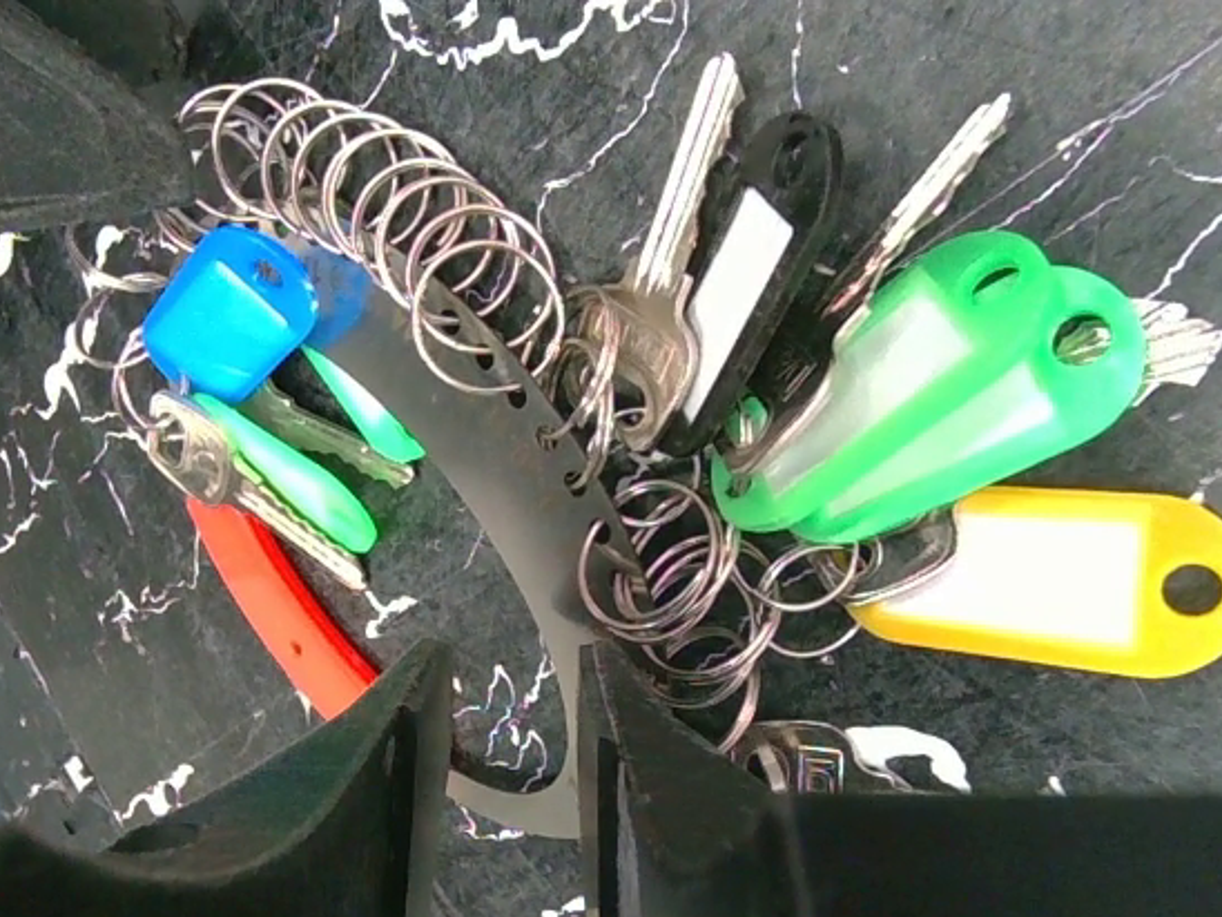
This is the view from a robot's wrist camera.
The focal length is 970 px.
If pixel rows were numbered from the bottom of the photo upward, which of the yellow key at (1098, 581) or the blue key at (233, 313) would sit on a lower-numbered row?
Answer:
The yellow key
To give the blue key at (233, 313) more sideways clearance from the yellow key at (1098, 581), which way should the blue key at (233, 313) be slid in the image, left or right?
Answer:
Left
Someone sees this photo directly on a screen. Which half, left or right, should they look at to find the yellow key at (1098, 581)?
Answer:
Right
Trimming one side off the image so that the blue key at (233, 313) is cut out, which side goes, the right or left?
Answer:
Left
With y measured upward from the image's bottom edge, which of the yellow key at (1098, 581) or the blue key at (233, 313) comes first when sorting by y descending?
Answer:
The blue key
